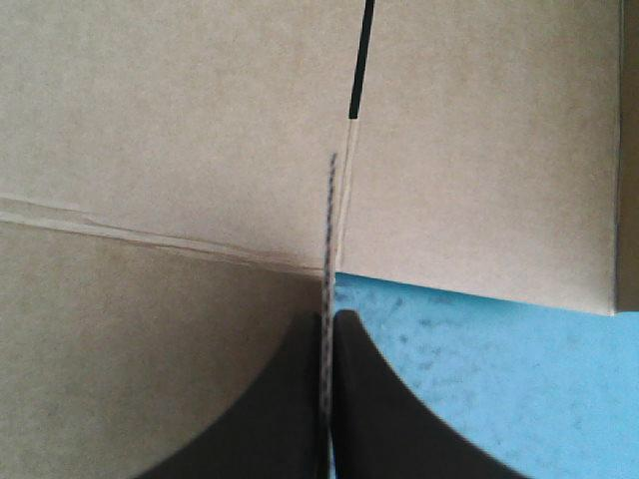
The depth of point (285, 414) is 76mm.
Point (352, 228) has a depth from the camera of 203mm.
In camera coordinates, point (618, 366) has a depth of 218mm.
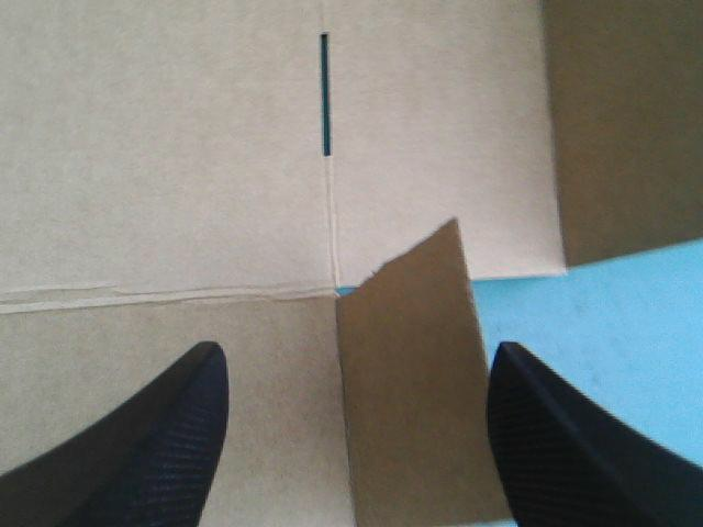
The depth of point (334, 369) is 227mm.
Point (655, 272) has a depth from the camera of 261mm.
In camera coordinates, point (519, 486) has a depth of 103mm.
